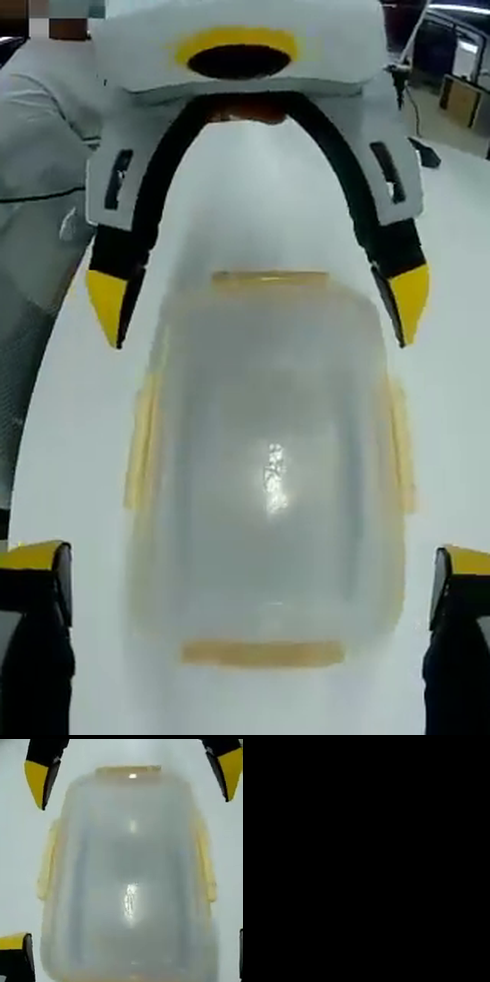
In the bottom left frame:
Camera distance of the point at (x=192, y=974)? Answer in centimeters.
Approximately 15.1 centimeters.

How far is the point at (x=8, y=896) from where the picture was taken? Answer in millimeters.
About 193 millimeters.

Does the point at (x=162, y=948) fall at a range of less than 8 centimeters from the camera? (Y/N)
N.

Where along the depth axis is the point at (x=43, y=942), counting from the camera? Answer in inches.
Somewhere near 6.8 inches.

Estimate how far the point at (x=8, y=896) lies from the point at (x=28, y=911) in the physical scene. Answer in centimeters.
About 3.5 centimeters apart.

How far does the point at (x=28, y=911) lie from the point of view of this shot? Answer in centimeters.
About 18.6 centimeters.

